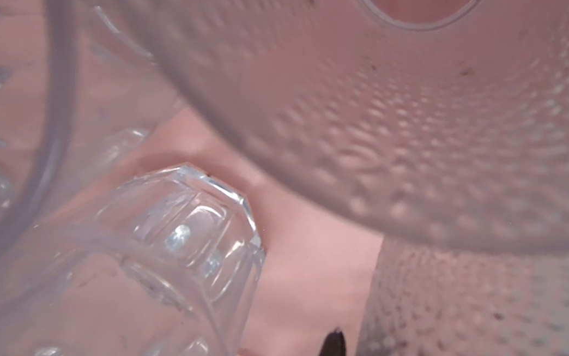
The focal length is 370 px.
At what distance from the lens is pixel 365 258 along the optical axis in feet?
0.499

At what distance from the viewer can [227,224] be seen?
0.162m

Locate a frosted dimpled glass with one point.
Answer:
(529,339)

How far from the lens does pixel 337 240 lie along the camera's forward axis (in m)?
0.152

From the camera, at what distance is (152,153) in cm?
15.7

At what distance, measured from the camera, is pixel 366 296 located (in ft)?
0.523

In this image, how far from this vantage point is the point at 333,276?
16.0 centimetres
